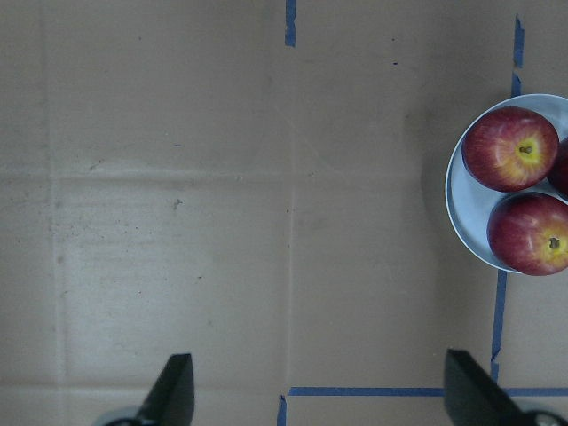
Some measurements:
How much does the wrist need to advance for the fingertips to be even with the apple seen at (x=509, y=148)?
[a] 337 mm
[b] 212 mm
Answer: b
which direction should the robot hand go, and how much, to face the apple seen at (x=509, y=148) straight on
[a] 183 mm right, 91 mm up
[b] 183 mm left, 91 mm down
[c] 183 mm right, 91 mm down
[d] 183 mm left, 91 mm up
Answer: a
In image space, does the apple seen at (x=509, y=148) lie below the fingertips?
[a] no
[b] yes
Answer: a
